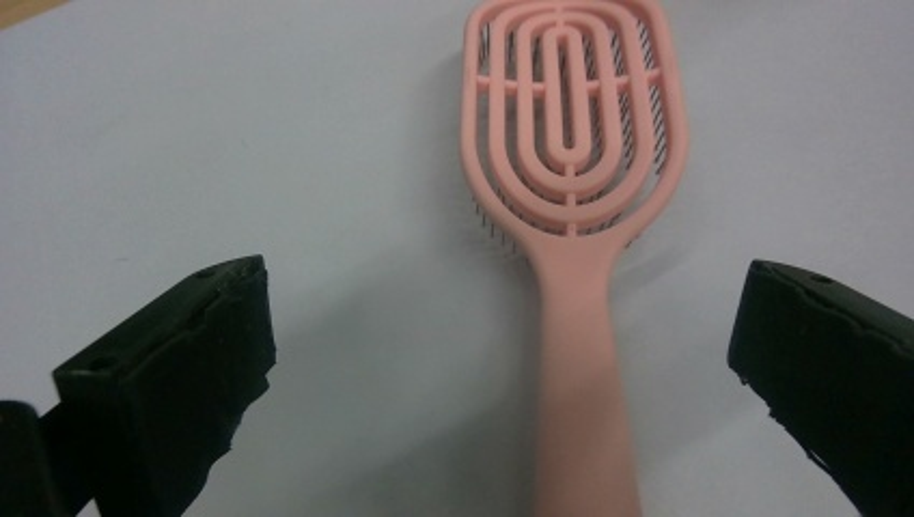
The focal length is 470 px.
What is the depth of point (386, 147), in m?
0.199
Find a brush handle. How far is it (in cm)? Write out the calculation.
Position in the image: (585, 457)
Endpoints: (539, 389), (621, 389)
Apparent size = 621 - 539 = 82 px
Actual size ≈ 2.2 cm
Depth = focal length × actual size / apparent size = 470 × 2.2 / 82 = 12.6 cm
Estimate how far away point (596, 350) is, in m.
0.133
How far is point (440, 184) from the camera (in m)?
0.189
